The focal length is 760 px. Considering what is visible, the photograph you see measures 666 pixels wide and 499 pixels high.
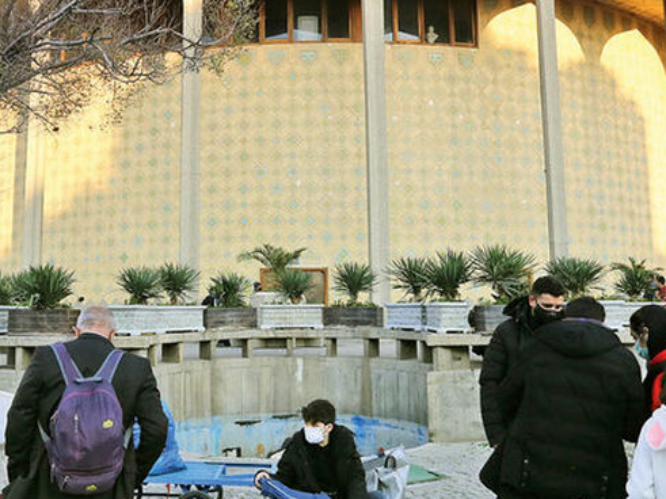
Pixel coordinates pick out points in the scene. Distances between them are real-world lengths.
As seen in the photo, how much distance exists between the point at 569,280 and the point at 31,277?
8722 millimetres

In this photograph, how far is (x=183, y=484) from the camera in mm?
5858

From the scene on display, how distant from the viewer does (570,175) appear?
867 inches

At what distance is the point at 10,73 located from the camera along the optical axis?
6586 millimetres

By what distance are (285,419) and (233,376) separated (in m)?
1.13

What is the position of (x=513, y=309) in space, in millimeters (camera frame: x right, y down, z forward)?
(894, 299, 3977)

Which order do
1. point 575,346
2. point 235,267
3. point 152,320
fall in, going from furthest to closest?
point 235,267 > point 152,320 > point 575,346

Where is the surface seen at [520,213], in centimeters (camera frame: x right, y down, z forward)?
(500, -101, 2132)

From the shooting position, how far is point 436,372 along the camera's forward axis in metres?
10.4

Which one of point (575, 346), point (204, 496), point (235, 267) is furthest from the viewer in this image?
point (235, 267)

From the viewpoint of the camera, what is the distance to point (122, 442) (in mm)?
2806

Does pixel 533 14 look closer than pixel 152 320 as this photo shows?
No

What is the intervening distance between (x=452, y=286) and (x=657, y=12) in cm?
1678

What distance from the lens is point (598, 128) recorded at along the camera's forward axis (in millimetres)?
23003

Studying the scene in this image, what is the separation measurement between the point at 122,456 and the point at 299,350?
36.0 ft

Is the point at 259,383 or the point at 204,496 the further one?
the point at 259,383

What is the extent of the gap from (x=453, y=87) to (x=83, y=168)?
1071 centimetres

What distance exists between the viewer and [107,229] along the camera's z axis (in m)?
20.7

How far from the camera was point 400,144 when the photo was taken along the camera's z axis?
20.7 m

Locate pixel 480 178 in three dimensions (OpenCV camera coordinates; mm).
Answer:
(3939, -1973, 21166)

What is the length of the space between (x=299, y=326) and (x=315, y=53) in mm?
9806

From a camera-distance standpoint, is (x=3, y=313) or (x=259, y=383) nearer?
(x=3, y=313)

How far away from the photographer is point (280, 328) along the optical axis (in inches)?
535
